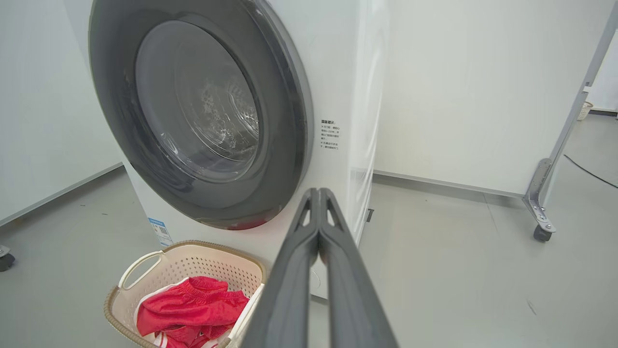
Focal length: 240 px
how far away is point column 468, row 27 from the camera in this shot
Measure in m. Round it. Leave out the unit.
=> 0.62
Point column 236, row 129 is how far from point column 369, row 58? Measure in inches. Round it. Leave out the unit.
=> 10
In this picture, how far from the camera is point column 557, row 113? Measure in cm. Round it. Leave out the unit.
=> 63
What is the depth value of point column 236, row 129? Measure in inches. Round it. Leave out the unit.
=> 17
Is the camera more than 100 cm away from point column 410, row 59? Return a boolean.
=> false
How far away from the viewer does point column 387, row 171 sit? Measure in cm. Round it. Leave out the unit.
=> 96
